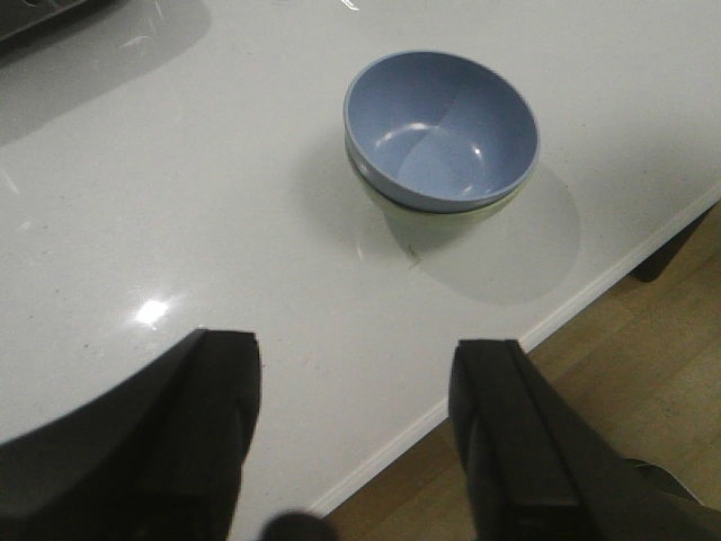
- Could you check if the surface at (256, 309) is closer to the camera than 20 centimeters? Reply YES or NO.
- NO
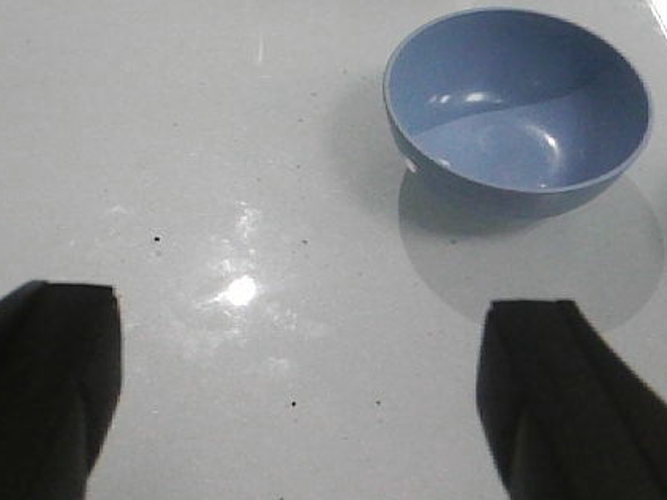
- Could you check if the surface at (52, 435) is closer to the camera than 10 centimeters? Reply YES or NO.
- YES
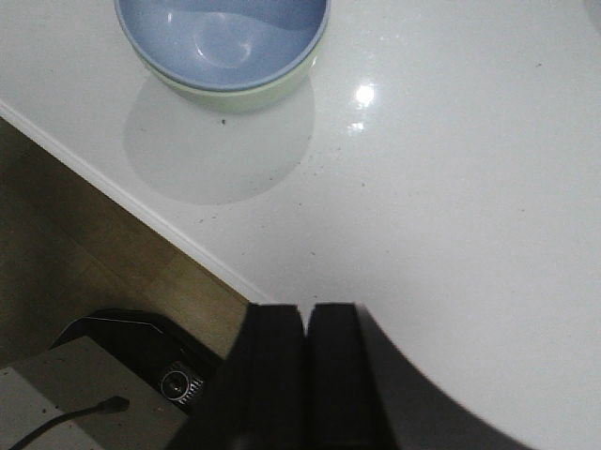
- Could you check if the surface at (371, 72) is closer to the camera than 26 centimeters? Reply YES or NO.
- NO
